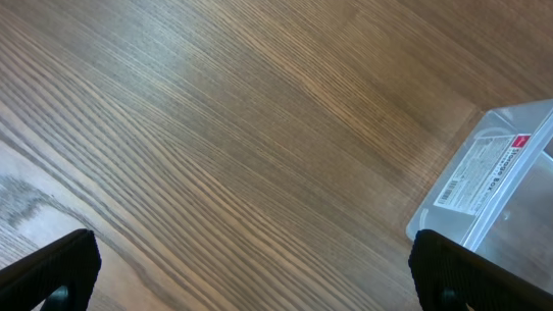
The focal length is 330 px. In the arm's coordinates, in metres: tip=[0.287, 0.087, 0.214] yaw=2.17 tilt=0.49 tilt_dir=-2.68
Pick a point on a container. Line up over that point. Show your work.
Container: at (483, 205)
Going straight down, the gripper lands at: (237, 170)
Gap right in the image ≈ 0.180 m
Gap up in the image ≈ -0.016 m
Image right, in the arm's axes = (cos(yaw), sin(yaw)) = (cos(2.17), sin(2.17)) = (-0.564, 0.826)
Image up, in the arm's axes = (-sin(yaw), cos(yaw)) = (-0.826, -0.564)
Move = gap right × image right + gap up × image up = 0.180 × (-0.564, 0.826) + (-0.016) × (-0.826, -0.564) = (-0.088, 0.158) m
Goal = tip + move = (0.287, 0.087) + (-0.088, 0.158) = (0.199, 0.245) m
Length of the move = √((-0.088)² + 0.158²) = 0.181 m
Lined up already (within 0.02 m)? 0.181 ≥ 0.02, so no
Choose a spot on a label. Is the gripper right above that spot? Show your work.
Label: at (489, 159)
Going straight down, the gripper lands at: (237, 170)
Gap right in the image ≈ 0.211 m
Gap up in the image ≈ 0.016 m
Image right, in the arm's axes = (cos(yaw), sin(yaw)) = (cos(2.17), sin(2.17)) = (-0.564, 0.826)
Image up, in the arm's axes = (-sin(yaw), cos(yaw)) = (-0.826, -0.564)
Move = gap right × image right + gap up × image up = 0.211 × (-0.564, 0.826) + 0.016 × (-0.826, -0.564) = (-0.132, 0.165) m
Goal = tip + move = (0.287, 0.087) + (-0.132, 0.165) = (0.155, 0.252) m
Length of the move = √((-0.132)² + 0.165²) = 0.211 m
Lined up (within 0.02 m)? 0.211 ≥ 0.02, so no
